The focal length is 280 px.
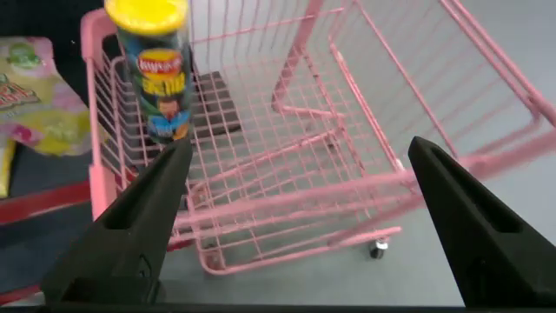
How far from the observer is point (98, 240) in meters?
0.072

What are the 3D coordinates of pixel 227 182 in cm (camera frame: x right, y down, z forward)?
(-17.4, 8.0, 99.8)

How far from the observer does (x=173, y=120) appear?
371mm

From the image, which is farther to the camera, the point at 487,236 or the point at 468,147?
the point at 468,147

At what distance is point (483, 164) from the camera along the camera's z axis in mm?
298

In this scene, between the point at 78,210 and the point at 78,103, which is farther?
the point at 78,210

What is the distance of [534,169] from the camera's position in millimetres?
1191

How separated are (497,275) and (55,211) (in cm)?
65.1

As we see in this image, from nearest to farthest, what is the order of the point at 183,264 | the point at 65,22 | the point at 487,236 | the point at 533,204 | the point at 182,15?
1. the point at 487,236
2. the point at 182,15
3. the point at 65,22
4. the point at 183,264
5. the point at 533,204

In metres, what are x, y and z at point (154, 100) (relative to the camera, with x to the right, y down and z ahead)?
(-0.143, -0.068, 0.331)

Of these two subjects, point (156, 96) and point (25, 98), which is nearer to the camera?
point (156, 96)

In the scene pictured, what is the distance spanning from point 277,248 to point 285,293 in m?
0.141

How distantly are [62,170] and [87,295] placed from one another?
1.807ft

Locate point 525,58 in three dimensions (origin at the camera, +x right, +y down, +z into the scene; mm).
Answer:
(1261, -515, 1452)

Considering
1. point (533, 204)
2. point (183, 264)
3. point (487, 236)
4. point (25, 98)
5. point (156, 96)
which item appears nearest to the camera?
point (487, 236)

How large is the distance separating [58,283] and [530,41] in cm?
210.5

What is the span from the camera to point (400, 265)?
955 mm

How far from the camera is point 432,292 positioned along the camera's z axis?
36.40 inches

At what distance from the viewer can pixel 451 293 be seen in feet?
3.042

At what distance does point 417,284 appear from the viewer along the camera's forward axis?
3.061 ft

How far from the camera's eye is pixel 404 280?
93.6cm

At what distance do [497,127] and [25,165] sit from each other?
5.271 ft
